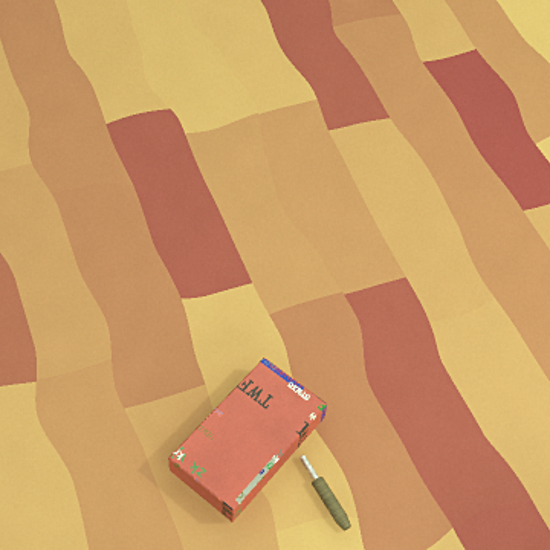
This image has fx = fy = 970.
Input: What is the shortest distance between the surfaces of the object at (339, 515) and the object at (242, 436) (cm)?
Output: around 0.5 centimeters
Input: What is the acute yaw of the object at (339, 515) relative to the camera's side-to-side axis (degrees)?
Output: around 60 deg
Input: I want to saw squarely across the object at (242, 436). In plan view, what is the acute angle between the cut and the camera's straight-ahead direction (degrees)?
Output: around 51 deg
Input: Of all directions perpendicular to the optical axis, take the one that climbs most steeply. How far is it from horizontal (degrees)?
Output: around 34 deg
